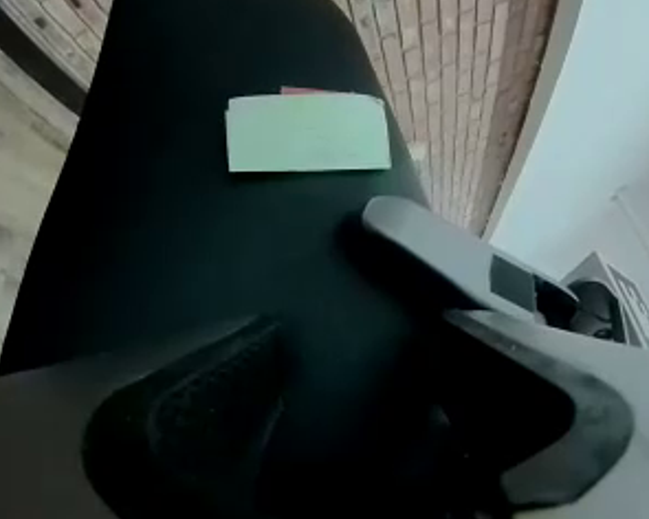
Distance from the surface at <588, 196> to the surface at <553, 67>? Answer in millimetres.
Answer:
1793 millimetres
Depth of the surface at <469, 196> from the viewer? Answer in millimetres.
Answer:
1848 millimetres
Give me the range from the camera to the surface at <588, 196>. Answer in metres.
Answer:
2.051 metres
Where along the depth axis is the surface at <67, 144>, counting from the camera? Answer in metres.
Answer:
0.728 metres
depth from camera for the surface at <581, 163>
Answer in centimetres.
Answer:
145.8 centimetres
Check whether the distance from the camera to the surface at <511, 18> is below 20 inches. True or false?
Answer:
false
